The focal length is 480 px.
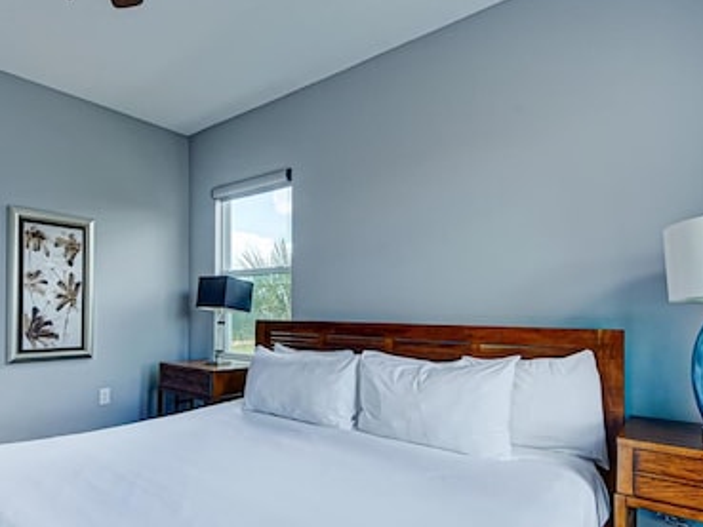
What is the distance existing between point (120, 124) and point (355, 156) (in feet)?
6.78

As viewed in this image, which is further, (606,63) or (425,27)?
(425,27)

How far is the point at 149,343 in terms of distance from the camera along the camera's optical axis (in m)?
3.96

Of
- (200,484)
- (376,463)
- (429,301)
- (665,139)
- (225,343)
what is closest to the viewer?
(200,484)

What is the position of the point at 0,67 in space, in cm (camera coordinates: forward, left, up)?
(315, 241, 133)

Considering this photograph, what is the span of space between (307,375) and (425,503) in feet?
3.69

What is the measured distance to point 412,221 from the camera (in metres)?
3.01

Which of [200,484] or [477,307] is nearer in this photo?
[200,484]

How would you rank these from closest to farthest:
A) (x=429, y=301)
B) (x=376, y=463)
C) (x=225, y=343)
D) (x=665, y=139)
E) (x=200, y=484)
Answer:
(x=200, y=484) → (x=376, y=463) → (x=665, y=139) → (x=429, y=301) → (x=225, y=343)

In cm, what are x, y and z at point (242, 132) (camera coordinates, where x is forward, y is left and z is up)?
(399, 92, 105)

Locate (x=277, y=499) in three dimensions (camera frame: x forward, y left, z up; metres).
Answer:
(1.39, 0.23, -0.72)

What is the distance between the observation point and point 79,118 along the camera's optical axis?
3619mm

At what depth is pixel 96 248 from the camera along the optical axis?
362 centimetres

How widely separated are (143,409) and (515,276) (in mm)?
3103

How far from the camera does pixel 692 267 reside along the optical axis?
1.86 m

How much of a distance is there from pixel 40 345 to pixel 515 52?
140 inches

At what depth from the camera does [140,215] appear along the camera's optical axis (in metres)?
3.97

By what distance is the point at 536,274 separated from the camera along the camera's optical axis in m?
2.60

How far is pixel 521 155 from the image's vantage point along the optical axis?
8.87 feet

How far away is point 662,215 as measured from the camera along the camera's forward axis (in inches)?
92.1

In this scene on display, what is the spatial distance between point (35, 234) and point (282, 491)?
2899mm

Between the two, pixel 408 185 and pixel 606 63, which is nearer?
pixel 606 63

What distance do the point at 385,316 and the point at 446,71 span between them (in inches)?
57.8
